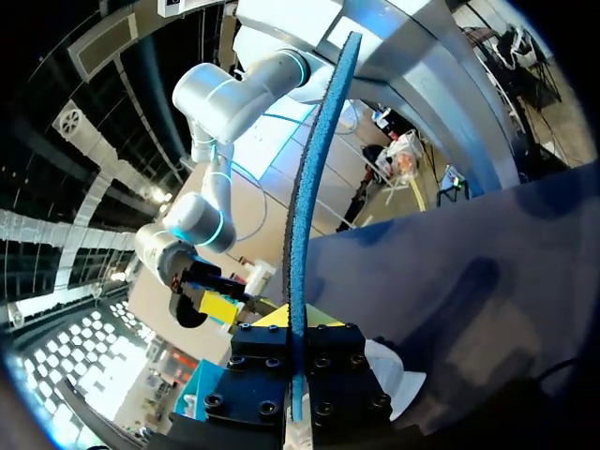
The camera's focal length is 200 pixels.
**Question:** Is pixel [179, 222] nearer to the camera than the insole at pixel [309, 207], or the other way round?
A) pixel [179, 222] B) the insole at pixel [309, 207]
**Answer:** B

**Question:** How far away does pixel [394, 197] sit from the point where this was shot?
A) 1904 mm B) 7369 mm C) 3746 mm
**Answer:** A

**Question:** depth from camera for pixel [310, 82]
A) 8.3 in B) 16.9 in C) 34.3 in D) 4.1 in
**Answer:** B

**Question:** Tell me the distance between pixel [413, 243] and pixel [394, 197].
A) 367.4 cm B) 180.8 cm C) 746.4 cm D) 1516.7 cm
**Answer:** B

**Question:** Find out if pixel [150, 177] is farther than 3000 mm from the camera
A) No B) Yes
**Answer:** B

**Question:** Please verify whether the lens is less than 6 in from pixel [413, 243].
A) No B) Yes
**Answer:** A

